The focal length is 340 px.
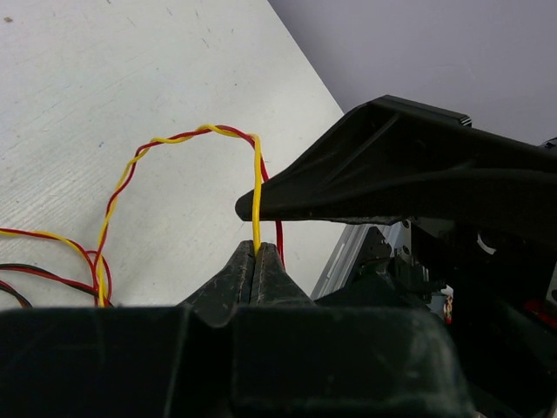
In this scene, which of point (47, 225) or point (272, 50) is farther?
point (272, 50)

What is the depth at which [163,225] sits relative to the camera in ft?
1.285

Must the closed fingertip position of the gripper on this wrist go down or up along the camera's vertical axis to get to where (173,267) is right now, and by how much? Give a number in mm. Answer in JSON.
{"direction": "down", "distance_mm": 47}

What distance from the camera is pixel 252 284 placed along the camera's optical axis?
99 mm

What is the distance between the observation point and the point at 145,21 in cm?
42.8

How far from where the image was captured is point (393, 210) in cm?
12.1

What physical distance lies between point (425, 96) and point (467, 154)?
0.591 m

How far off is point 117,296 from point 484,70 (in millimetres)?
638

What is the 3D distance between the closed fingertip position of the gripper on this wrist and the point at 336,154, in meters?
0.057

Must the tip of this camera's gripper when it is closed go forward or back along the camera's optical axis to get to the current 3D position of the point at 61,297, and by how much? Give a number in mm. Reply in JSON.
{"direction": "forward", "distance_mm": 165}

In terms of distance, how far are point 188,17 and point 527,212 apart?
50.2cm

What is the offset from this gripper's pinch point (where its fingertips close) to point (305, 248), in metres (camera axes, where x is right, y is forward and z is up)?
(0.056, 0.380, -0.039)

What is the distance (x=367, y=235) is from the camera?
0.631 metres

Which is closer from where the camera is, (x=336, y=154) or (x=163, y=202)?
(x=336, y=154)

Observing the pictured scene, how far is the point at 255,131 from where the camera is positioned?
51.1cm

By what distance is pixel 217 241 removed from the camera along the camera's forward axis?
432 millimetres

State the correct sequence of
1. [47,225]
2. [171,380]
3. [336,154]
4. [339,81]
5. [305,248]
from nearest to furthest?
[171,380], [336,154], [47,225], [305,248], [339,81]

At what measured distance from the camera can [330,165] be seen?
0.153m

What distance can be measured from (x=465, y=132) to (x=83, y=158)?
35.2 cm

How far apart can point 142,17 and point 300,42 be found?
1.067 feet

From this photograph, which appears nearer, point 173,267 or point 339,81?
point 173,267

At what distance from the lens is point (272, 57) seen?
569 millimetres

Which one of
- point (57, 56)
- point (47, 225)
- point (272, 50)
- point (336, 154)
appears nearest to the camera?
point (336, 154)

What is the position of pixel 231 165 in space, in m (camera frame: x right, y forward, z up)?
(-0.055, 0.471, 0.064)

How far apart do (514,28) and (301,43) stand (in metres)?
0.344

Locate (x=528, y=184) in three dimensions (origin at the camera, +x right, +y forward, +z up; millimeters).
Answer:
(68, 90, 7)

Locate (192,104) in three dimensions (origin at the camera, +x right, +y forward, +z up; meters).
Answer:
(-0.104, 0.449, 0.143)
